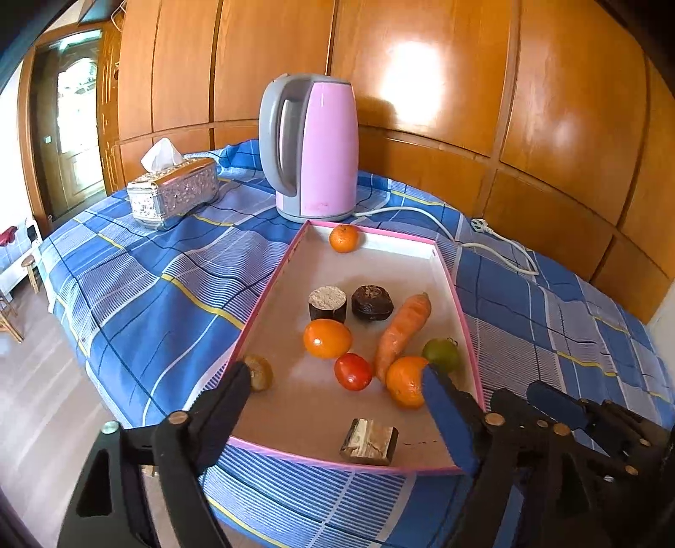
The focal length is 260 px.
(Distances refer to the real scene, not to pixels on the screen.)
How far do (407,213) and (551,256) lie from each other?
0.376m

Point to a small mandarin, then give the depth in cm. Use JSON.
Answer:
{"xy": [344, 237], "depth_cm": 32.2}

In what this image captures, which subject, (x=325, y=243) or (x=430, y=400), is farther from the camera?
(x=325, y=243)

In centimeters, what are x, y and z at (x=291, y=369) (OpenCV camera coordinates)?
(-3.5, 6.1, 19.9)

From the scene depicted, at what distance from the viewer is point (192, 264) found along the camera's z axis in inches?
11.59

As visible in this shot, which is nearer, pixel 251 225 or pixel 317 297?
pixel 317 297

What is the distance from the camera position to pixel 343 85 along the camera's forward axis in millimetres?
287

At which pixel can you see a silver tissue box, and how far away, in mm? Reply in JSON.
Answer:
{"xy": [173, 191], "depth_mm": 365}

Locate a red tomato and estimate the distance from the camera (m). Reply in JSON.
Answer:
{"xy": [353, 371], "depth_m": 0.181}

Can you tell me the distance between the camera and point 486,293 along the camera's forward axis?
32.0 cm

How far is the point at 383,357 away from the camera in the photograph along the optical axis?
0.202 m

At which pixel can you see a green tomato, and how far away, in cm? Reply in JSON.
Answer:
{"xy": [441, 354], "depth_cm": 19.3}

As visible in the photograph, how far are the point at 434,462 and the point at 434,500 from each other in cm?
3.0

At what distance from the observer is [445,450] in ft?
0.500

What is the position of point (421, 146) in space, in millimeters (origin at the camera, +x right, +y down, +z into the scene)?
(179, -307, 457)

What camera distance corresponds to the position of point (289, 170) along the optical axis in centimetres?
34.5

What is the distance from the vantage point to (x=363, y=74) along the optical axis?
401 mm

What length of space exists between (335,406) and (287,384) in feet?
0.132

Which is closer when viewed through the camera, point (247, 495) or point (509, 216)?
point (247, 495)

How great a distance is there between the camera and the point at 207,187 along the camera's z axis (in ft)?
1.458

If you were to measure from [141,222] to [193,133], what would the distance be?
1.472 ft

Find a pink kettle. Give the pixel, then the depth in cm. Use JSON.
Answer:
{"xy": [312, 147], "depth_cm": 32.6}

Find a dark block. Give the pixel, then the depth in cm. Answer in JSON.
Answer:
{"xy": [370, 441], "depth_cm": 13.3}
